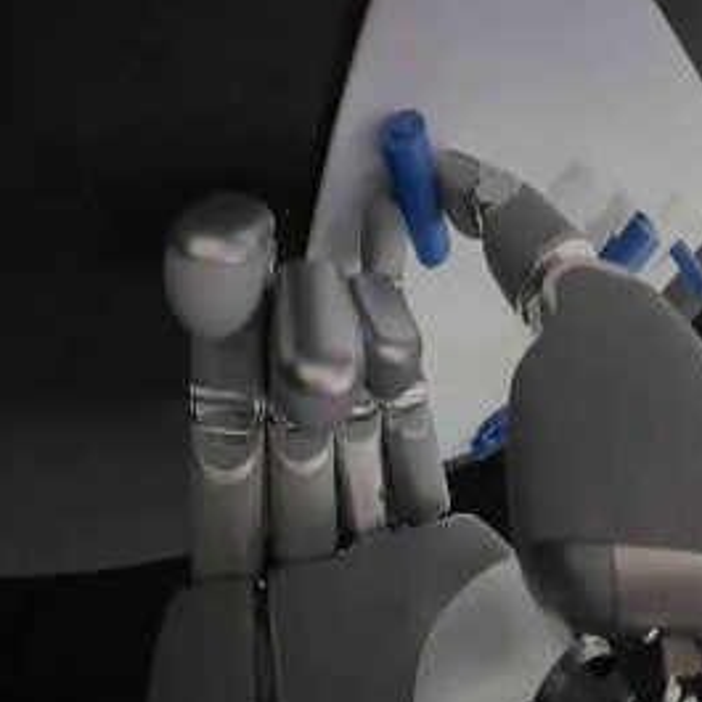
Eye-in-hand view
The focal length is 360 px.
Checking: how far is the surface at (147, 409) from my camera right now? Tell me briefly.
That's 17.9 cm.
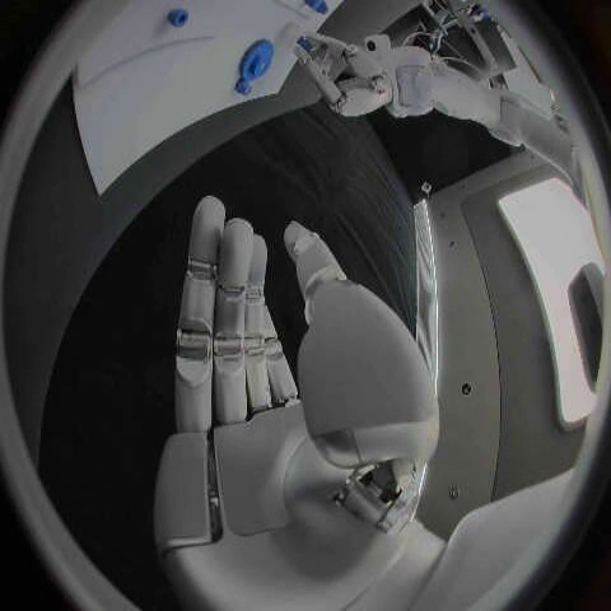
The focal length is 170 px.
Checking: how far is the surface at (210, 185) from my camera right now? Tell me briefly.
That's 27.9 cm.
